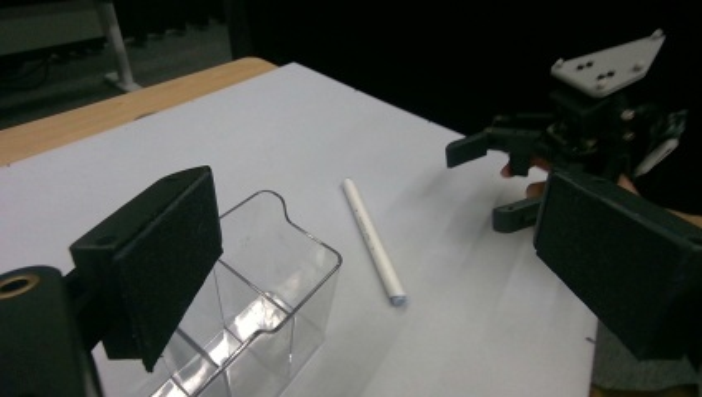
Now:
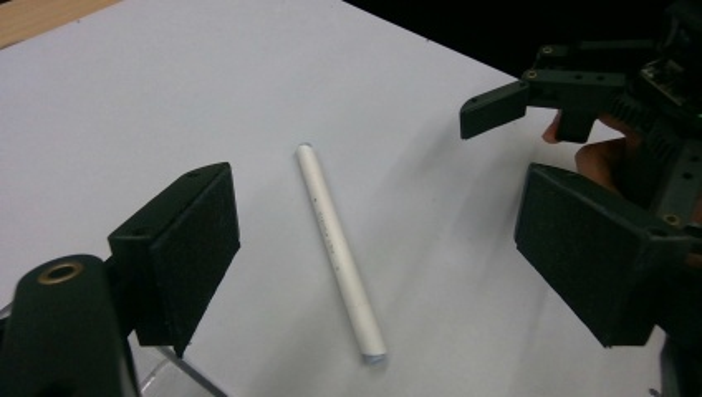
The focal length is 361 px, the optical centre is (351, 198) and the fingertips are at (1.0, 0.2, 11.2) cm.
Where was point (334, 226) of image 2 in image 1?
[370, 225]
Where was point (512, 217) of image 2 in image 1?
[487, 228]
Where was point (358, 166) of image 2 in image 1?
[381, 193]
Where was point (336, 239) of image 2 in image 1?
[371, 232]
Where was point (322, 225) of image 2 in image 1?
[361, 225]
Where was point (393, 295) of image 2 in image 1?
[407, 271]
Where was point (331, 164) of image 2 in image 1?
[364, 192]
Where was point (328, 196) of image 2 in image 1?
[364, 208]
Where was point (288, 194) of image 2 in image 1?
[337, 208]
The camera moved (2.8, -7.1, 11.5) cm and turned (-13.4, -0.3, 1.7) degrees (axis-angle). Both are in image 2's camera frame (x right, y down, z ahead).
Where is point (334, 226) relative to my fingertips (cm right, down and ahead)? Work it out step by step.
In image 1: (370, 225)
Lens distortion: small
With the camera's turn undone = (370, 225) rotated by (13.4, 0.3, -1.7) degrees = (372, 139)
Shift in y = 139 - 226 = -87 px
Pixels from centre = 139 - 198 = -59 px
Depth = (focal length × move down - pixels from centre × move ahead) / shift = (361 × (-7.1) - (-59) × 11.5) / (-87) = (-2563.1 - (-678.5)) / (-87) = -1884.6 / (-87) = 21.7 cm
Right of the camera = (x - centre x) × depth / focal length = (334 - 351) × 21.7 / 361 = -1.0 cm
Down from the camera = (y - centre y) × depth / focal length = (226 - 198) × 21.7 / 361 = 1.7 cm
Offset = (right, down, depth) - fingertips = (-1.0, 1.7, 21.7) - (1.0, 0.2, 11.2) = (-2.0, 1.5, 10.5) cm
Between the fingers? no
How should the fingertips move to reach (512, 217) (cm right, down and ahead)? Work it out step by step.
In image 1: (487, 228)
Lens distortion: small
With the camera's turn undone = (487, 228) rotated by (13.4, 0.3, -1.7) degrees = (490, 139)
Shift in y = 139 - 217 = -78 px
Pixels from centre = 139 - 198 = -59 px
Depth = (focal length × move down - pixels from centre × move ahead) / shift = (361 × (-7.1) - (-59) × 11.5) / (-78) = (-2563.1 - (-678.5)) / (-78) = -1884.6 / (-78) = 24.2 cm
Right of the camera = (x - centre x) × depth / focal length = (512 - 351) × 24.2 / 361 = 10.8 cm
Down from the camera = (y - centre y) × depth / focal length = (217 - 198) × 24.2 / 361 = 1.3 cm
Offset = (right, down, depth) - fingertips = (10.8, 1.3, 24.2) - (1.0, 0.2, 11.2) = (9.8, 1.1, 13.0) cm
Between the fingers? no
